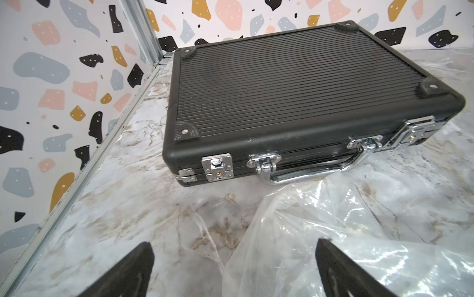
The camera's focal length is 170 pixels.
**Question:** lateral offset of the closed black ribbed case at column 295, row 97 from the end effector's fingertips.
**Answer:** right: 0.064 meters

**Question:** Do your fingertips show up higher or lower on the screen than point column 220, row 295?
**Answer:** higher

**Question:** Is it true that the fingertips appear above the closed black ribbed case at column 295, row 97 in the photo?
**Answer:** no

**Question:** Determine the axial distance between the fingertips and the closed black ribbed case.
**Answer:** about 0.117 meters

